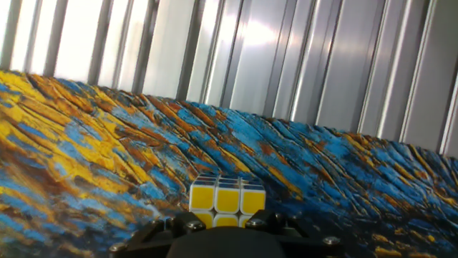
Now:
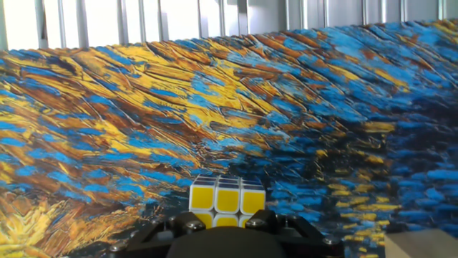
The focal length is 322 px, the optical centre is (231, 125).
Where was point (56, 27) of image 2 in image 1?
out of view
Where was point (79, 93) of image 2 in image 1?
out of view
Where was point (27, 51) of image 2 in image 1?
out of view
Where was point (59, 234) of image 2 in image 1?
out of view
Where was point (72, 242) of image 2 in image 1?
out of view
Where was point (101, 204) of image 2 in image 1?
out of view
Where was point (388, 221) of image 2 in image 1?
out of view
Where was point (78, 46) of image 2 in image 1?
out of view
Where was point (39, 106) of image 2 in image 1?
out of view
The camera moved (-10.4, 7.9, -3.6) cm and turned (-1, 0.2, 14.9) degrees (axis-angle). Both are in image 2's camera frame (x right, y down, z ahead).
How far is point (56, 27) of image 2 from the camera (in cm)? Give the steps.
Same point in image 1: out of view, so can't triangulate
Depth ≈ 32.2 cm
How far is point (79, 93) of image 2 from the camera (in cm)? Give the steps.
Same point in image 1: out of view, so can't triangulate
Depth ≈ 32.7 cm
